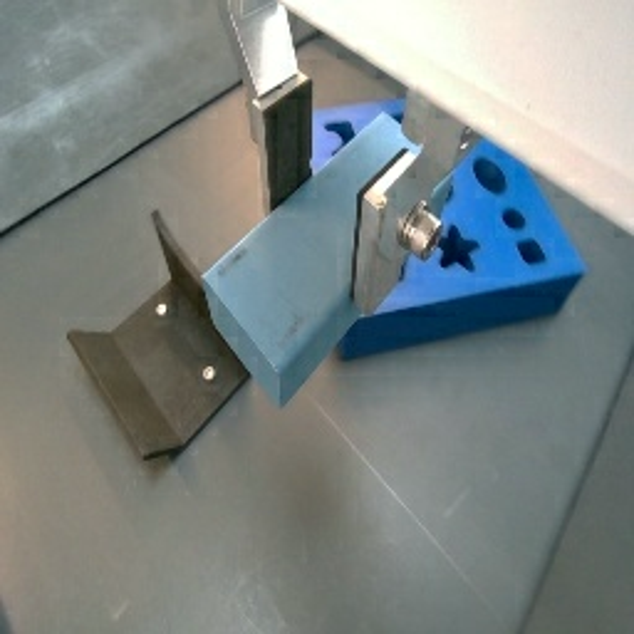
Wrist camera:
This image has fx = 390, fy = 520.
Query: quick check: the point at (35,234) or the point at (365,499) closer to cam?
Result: The point at (365,499)
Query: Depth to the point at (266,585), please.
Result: 28.0 centimetres
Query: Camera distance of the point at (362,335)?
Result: 34.4 centimetres
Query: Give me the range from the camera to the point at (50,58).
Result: 44.8 centimetres
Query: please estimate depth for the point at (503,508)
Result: 30.6 centimetres
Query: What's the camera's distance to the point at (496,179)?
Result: 42.1 centimetres
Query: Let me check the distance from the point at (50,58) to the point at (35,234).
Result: 15.8 centimetres
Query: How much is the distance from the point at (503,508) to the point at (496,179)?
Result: 26.0 centimetres
